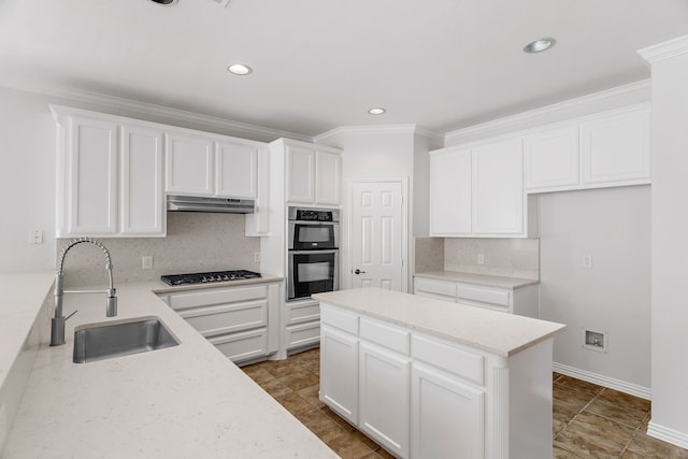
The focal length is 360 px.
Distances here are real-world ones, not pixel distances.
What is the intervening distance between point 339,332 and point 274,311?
1488 mm

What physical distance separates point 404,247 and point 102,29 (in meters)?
3.25

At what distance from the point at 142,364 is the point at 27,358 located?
341 millimetres

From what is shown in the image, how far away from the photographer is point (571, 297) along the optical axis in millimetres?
3406

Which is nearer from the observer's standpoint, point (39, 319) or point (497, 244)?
point (39, 319)

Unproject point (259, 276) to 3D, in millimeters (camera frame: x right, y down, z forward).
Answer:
(-874, 490, 3715)

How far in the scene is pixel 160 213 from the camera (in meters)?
3.27

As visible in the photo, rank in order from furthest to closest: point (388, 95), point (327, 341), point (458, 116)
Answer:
point (458, 116) → point (388, 95) → point (327, 341)

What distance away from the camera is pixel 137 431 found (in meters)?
0.93

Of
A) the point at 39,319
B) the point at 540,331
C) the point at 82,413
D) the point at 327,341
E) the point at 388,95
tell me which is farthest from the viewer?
the point at 388,95

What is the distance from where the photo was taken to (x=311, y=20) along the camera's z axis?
2113 millimetres

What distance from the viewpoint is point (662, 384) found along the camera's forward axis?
233 centimetres

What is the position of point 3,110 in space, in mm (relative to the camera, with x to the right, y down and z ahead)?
(-2756, -967, 2904)

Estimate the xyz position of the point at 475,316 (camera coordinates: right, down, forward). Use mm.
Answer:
(743, 491, 2023)

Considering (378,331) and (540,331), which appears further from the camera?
(378,331)

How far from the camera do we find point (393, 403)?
2.01 metres

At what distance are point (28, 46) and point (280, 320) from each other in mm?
2948

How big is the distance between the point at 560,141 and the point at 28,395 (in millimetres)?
3804

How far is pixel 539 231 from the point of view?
143 inches

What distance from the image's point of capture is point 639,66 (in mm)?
2650

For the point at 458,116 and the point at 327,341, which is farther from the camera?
the point at 458,116

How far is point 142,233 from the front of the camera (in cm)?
319

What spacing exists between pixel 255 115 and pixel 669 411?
416 cm
